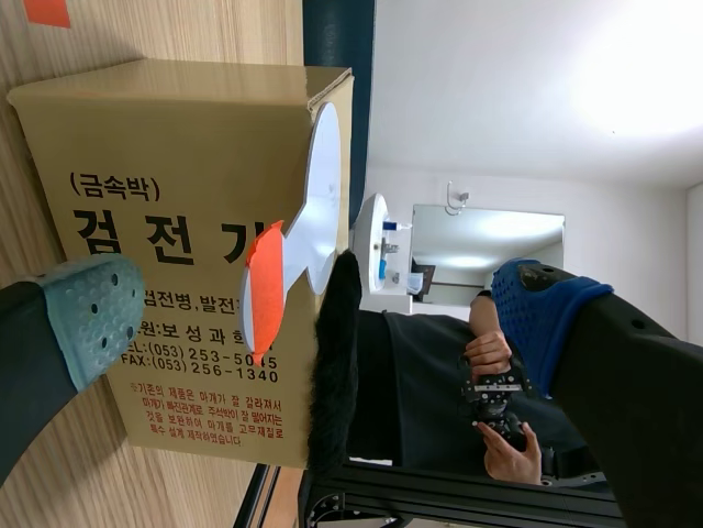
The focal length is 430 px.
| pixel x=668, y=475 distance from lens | 0.2 feet |
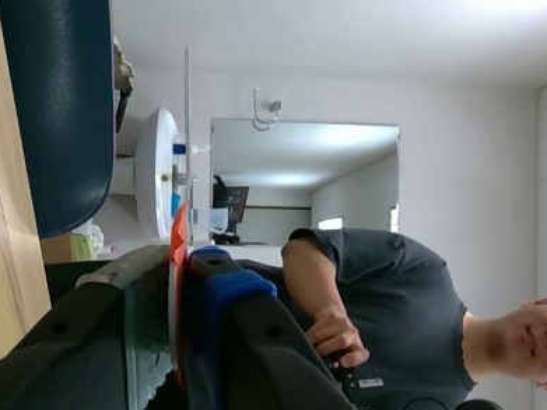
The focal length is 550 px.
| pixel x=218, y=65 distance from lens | 8.9 feet |
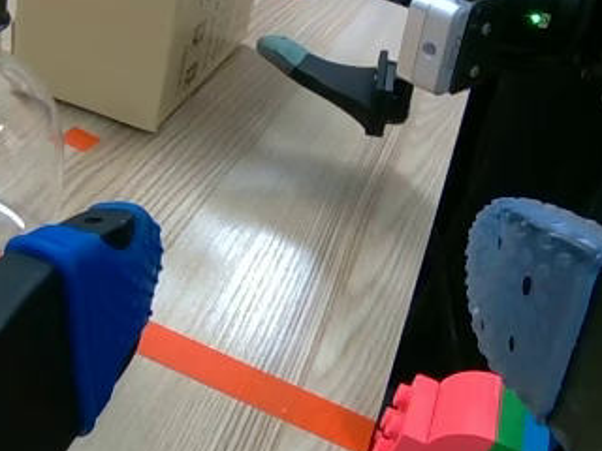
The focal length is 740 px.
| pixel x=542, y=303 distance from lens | 0.4 feet |
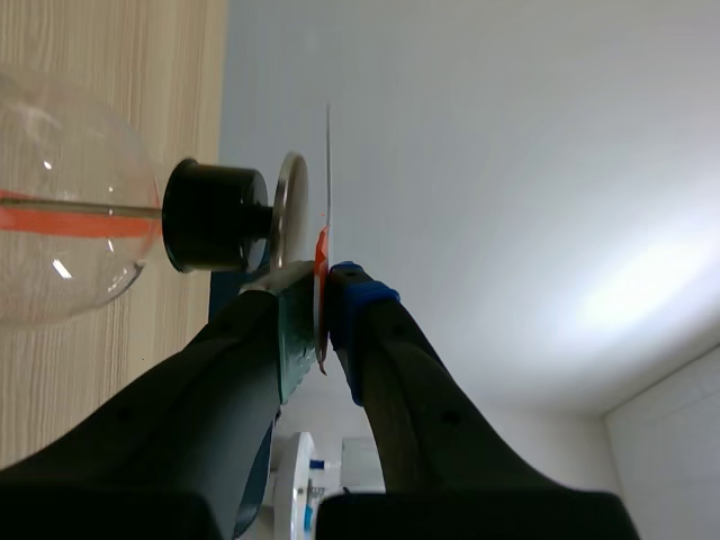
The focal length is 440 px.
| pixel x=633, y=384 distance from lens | 7.6 feet |
